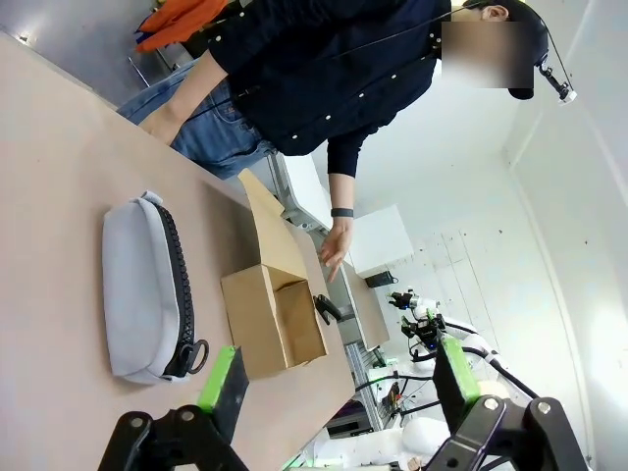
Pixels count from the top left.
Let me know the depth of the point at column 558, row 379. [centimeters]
276.6 centimeters
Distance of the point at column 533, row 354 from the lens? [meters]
2.894 meters
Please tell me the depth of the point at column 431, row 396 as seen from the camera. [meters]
2.832 meters
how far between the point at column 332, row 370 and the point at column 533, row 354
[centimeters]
290.0 centimeters
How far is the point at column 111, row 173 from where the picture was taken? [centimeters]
42.3 centimeters
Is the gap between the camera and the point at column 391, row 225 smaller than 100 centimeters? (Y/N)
N
